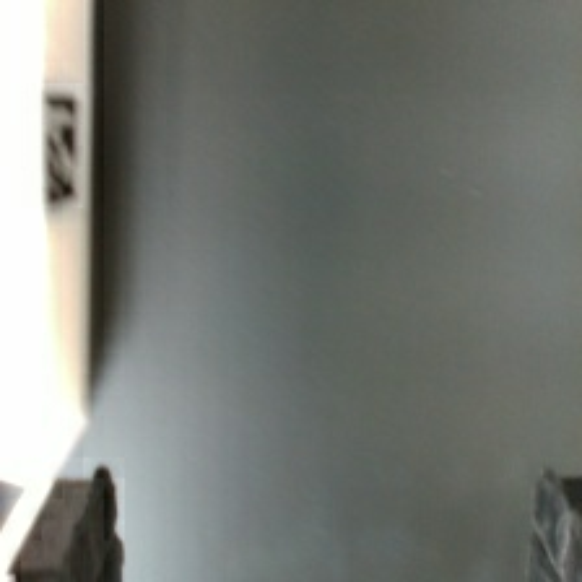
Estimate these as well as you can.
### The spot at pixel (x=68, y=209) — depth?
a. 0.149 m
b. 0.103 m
a. 0.149 m

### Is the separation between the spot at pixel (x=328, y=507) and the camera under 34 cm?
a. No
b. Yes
b. Yes

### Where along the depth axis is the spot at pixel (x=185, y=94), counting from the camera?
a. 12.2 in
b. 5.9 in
b. 5.9 in

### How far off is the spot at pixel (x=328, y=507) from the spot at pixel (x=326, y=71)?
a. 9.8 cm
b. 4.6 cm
a. 9.8 cm

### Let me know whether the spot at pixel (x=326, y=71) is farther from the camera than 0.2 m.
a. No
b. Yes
a. No

